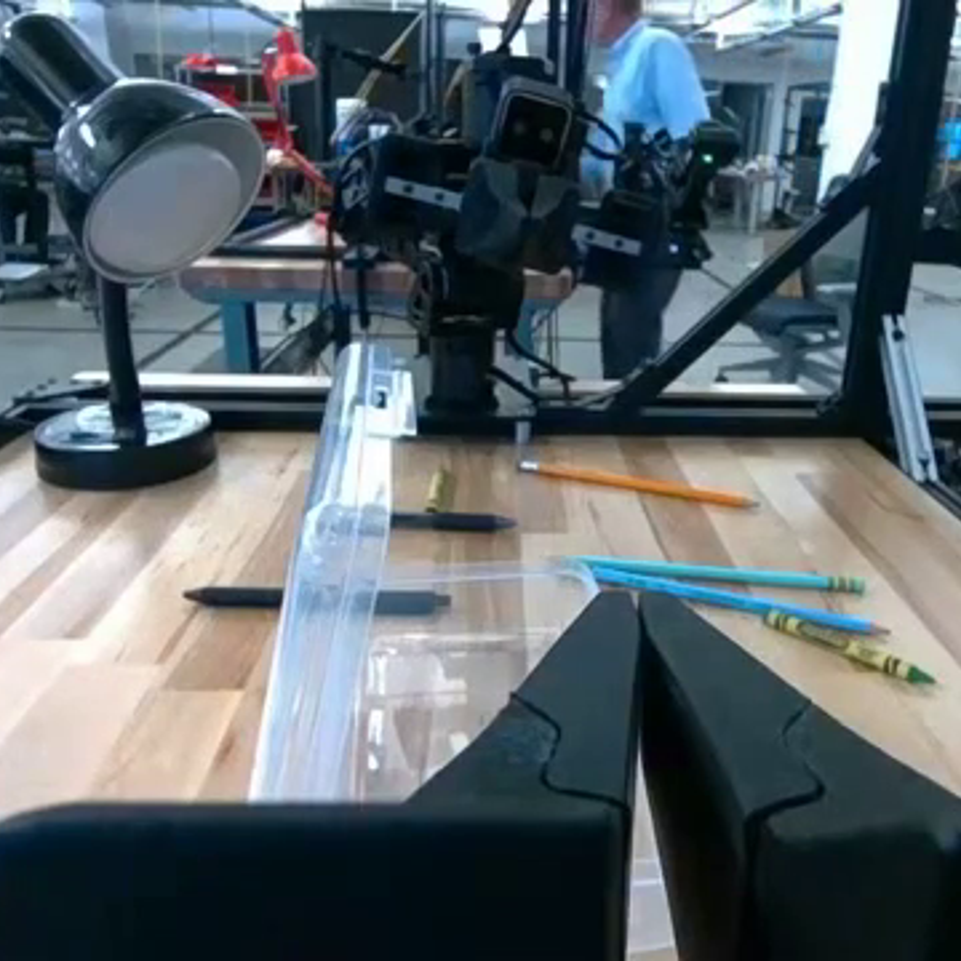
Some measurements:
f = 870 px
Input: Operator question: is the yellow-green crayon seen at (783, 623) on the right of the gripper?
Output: Yep.
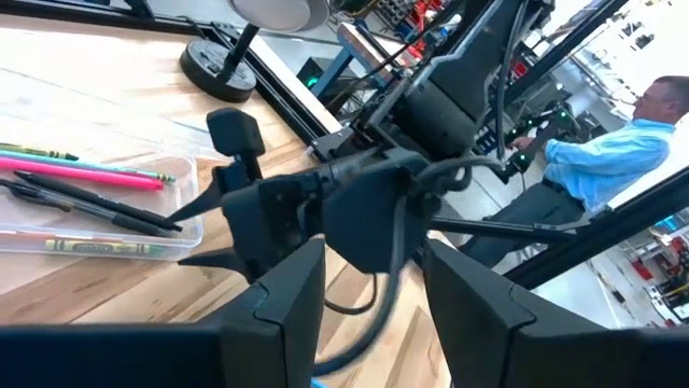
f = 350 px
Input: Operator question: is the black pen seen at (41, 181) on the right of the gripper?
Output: Nope.
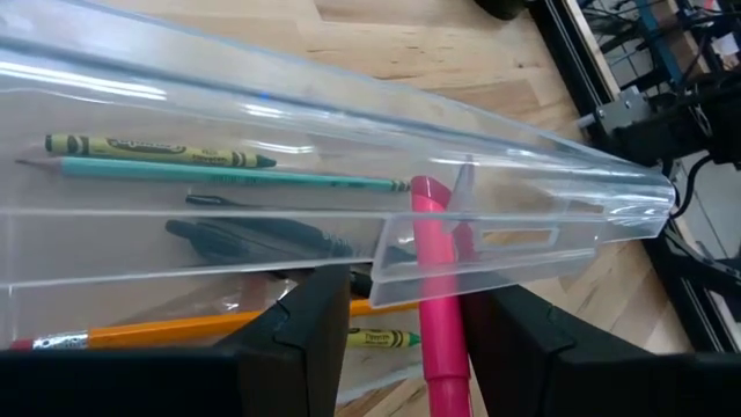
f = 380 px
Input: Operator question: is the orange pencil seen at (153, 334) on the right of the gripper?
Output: Nope.
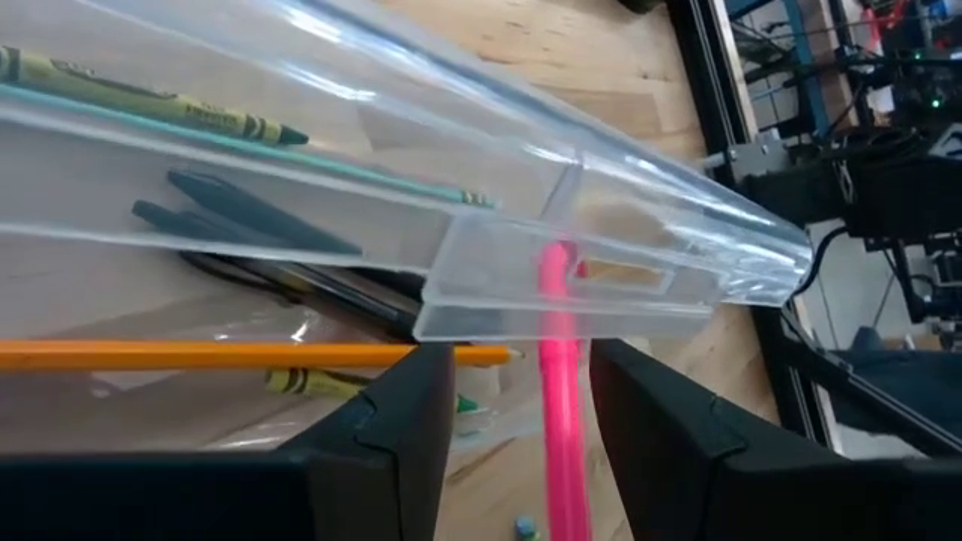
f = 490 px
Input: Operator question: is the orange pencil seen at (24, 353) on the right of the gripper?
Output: Nope.
